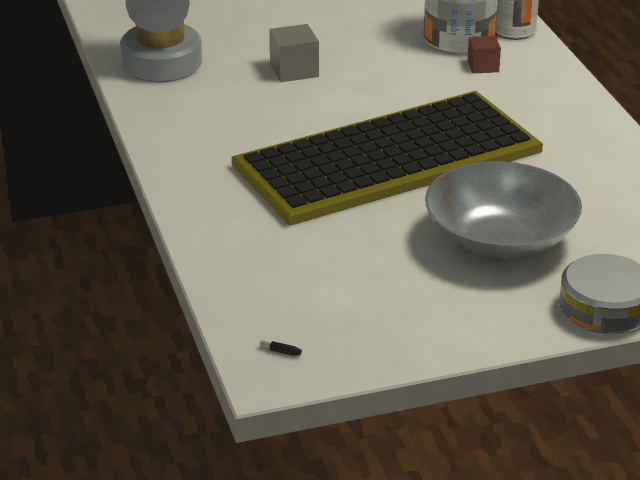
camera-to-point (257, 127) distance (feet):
6.1
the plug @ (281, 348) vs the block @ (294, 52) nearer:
plug
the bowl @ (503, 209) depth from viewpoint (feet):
5.6
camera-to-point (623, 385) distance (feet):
9.8
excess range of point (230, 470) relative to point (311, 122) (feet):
3.1
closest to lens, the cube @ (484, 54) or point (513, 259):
point (513, 259)
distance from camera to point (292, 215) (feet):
5.5
